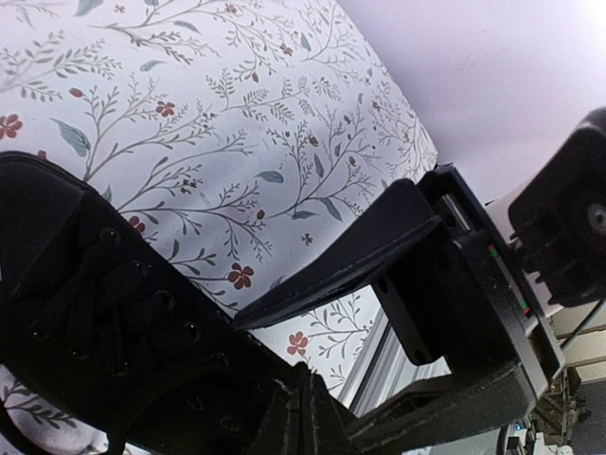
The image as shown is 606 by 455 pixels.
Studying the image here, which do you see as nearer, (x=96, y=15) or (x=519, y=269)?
(x=519, y=269)

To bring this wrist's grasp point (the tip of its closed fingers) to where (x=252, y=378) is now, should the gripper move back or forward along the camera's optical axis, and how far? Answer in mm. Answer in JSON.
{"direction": "forward", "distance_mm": 26}

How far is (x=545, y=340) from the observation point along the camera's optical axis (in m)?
0.096

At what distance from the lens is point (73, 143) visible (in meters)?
0.147

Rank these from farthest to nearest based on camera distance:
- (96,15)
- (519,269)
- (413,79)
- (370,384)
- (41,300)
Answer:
(413,79) → (370,384) → (96,15) → (519,269) → (41,300)

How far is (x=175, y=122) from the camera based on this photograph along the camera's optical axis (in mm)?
199

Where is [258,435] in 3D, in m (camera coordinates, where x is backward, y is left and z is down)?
(-0.061, 0.009, 0.047)

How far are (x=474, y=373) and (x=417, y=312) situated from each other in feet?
0.153

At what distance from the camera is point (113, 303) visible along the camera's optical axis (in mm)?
101

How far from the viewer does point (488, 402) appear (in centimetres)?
8.3

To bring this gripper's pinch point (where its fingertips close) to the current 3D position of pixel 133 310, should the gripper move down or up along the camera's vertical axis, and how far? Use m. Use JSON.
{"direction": "up", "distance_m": 0.020}

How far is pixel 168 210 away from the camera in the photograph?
17.9 cm

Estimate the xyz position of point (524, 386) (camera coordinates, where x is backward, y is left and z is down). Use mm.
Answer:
(-83, -77, 56)

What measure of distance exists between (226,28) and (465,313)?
0.296m

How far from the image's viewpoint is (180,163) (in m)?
0.193

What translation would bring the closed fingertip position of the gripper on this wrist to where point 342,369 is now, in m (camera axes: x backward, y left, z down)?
(-0.140, -0.033, 0.062)

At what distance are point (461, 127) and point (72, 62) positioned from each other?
0.616m

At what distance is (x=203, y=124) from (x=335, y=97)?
7.56 inches

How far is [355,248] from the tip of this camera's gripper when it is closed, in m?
0.049

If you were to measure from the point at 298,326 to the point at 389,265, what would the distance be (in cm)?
10.8

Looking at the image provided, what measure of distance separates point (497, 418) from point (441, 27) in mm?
581

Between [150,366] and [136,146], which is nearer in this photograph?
[150,366]

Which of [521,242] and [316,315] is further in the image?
[316,315]

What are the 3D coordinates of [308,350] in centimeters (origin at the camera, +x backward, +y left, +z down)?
(-21.8, -0.6, 9.0)

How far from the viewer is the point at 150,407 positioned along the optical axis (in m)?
0.102

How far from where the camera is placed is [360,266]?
0.105 m

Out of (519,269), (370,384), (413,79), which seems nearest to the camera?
(519,269)
